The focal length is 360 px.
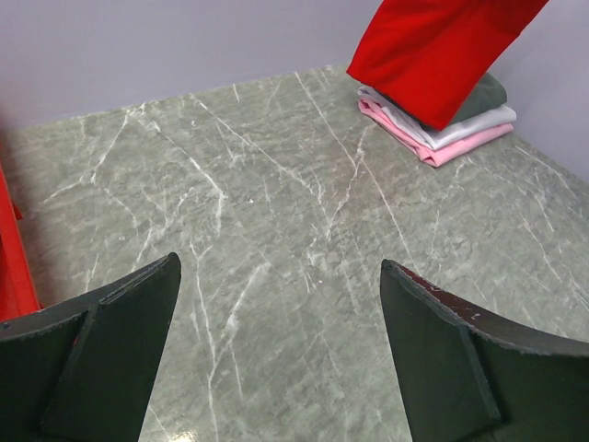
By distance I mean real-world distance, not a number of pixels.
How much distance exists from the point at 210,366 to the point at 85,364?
0.315 metres

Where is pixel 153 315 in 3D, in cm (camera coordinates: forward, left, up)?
(12.2, 4.8, -3.1)

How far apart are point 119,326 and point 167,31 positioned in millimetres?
611

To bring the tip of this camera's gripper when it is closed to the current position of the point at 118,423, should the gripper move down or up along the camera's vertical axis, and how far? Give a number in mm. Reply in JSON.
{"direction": "down", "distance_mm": 38}

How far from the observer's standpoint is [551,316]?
477 millimetres

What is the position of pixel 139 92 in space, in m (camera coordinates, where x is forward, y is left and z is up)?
(0.623, 0.268, 0.228)

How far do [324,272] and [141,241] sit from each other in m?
0.237

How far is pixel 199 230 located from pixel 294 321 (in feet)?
0.576

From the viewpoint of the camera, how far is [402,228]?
0.536m

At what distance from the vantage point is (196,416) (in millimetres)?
342

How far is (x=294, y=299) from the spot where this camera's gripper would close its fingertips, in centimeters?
29.6

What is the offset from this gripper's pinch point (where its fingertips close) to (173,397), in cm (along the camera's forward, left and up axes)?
(20.0, 11.1, -15.2)

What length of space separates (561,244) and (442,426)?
2.036 feet

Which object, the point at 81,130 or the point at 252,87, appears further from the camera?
the point at 252,87

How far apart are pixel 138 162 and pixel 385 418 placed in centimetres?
47.2

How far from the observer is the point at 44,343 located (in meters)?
0.070

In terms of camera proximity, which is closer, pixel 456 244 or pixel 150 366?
pixel 150 366

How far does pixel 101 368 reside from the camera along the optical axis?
9.0cm

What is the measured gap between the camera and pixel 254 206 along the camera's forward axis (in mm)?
520

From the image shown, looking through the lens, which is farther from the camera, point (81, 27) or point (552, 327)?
point (81, 27)

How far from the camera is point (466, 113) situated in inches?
26.49

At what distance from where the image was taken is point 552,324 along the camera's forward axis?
46.9 cm

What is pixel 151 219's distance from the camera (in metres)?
0.479

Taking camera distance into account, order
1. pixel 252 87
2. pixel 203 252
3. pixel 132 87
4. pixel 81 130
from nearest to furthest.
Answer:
pixel 203 252 → pixel 81 130 → pixel 132 87 → pixel 252 87

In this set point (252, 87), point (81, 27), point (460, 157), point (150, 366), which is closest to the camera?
point (150, 366)

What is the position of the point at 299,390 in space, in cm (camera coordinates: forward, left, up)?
(37.1, -0.7, -17.3)

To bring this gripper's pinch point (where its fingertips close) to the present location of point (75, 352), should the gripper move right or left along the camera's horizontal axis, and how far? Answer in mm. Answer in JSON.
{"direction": "left", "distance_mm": 43}
